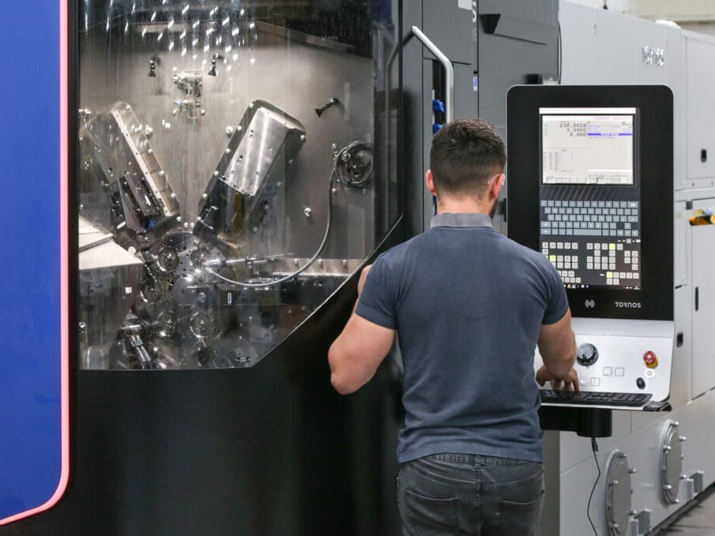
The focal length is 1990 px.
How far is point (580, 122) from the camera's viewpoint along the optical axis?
510cm

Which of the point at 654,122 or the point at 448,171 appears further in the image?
the point at 654,122

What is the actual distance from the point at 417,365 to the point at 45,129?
0.89 metres

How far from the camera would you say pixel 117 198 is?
450 cm

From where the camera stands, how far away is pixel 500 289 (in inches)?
151

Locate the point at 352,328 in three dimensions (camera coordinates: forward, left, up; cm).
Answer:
(396, 1, -12)

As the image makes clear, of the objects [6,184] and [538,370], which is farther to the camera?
[538,370]

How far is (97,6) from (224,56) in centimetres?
32

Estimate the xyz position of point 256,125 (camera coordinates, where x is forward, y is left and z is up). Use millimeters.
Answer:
(4637, 236, 334)

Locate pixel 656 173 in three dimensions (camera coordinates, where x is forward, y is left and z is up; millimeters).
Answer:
(5063, -761, 242)

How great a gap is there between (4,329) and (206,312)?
3.39 ft

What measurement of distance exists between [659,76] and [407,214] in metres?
2.96

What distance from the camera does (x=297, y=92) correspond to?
4.70 m

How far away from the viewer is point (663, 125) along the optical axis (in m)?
5.05

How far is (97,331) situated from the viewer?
14.7ft

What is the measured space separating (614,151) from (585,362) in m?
0.55

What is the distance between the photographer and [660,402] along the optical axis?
4.88 m

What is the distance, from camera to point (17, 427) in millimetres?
3566

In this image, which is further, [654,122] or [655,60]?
[655,60]

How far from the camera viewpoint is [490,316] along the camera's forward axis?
12.6ft

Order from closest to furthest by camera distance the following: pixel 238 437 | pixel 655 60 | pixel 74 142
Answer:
pixel 74 142, pixel 238 437, pixel 655 60

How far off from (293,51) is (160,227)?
1.73 ft

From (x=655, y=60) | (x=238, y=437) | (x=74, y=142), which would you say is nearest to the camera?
(x=74, y=142)
